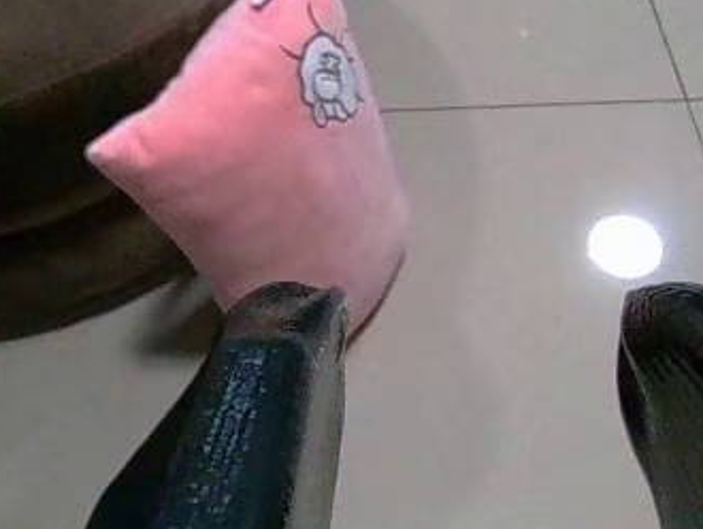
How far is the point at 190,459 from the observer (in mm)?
65

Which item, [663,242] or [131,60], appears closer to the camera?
[131,60]

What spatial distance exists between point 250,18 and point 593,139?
1.760ft

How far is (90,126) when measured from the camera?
2.362 ft

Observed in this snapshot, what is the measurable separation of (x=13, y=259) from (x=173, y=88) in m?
0.280

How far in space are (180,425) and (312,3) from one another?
2.232 ft

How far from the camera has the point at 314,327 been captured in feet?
0.270

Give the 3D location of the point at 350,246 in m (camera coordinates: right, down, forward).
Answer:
(-0.001, -0.017, 0.812)

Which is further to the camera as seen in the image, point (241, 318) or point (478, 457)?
point (478, 457)

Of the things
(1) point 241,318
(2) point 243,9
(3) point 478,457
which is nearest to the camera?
(1) point 241,318

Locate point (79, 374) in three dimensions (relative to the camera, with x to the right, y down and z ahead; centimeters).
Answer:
(-27.7, 11.2, 91.7)

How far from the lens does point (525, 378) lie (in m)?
0.893

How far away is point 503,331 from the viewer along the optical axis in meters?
0.923

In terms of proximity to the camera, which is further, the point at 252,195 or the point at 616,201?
the point at 616,201

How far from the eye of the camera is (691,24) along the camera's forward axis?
1.174 m

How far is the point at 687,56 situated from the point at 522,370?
0.536m

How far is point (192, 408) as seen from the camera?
2.77 inches

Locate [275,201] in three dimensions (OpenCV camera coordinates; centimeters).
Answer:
(-6.2, -5.2, 71.8)

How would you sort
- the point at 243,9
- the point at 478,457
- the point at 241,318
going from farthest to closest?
the point at 478,457, the point at 243,9, the point at 241,318

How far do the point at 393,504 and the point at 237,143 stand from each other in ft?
1.235

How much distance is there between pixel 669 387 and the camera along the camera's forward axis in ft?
0.277

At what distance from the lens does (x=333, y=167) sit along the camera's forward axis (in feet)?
2.465
